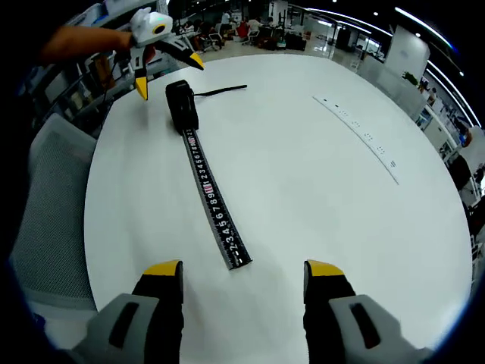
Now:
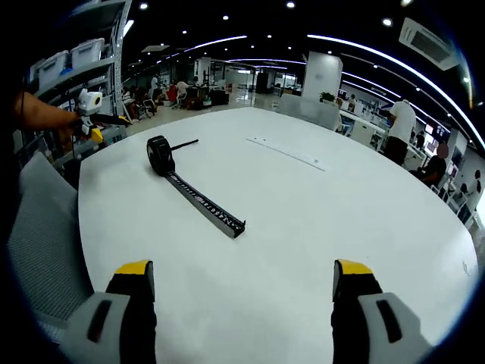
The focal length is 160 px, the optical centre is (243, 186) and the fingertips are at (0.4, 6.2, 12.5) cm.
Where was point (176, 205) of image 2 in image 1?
[183, 173]
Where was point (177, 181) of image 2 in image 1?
[192, 145]
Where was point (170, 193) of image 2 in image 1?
[180, 157]
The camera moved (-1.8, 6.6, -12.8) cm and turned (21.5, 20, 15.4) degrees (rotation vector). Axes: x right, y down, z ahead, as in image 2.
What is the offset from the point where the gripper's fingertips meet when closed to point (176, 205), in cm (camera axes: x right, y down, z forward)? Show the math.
Same point in image 1: (183, 173)
Lens distortion: small
With the camera's turn undone = (183, 173) rotated by (-21.5, -20, -15.4) degrees = (106, 270)
Parallax in x = 106 - 176 = -70 px
Pixels from centre = 106 - 243 = -137 px
Depth = (focal length * move right - pixels from centre * move ahead) / parallax = (160 * (-1.8) - (-137) * (-12.8)) / (-70) = (-288 - 1753.6) / (-70) = -2041.6 / (-70) = 29.2 cm
Right of the camera ≈ -13.0 cm
Down from the camera ≈ 3.5 cm
From the fingertips = (right, down, depth) - fingertips = (-13.0, 3.5, 29.2) - (0.4, 6.2, 12.5) = (-13.4, -2.7, 16.7) cm
Between the fingers? no
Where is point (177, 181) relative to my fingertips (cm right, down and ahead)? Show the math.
Same point in image 1: (192, 145)
Lens distortion: small
With the camera's turn undone = (192, 145) rotated by (-21.5, -20, -15.4) degrees = (118, 231)
Parallax in x = 118 - 177 = -59 px
Pixels from centre = 118 - 243 = -125 px
Depth = (focal length * move right - pixels from centre * move ahead) / parallax = (160 * (-1.8) - (-125) * (-12.8)) / (-59) = (-288 - 1600) / (-59) = -1888 / (-59) = 32.0 cm
Right of the camera ≈ -14.0 cm
Down from the camera ≈ -1.1 cm
From the fingertips = (right, down, depth) - fingertips = (-14.0, -1.1, 32.0) - (0.4, 6.2, 12.5) = (-14.4, -7.3, 19.5) cm
Between the fingers? no
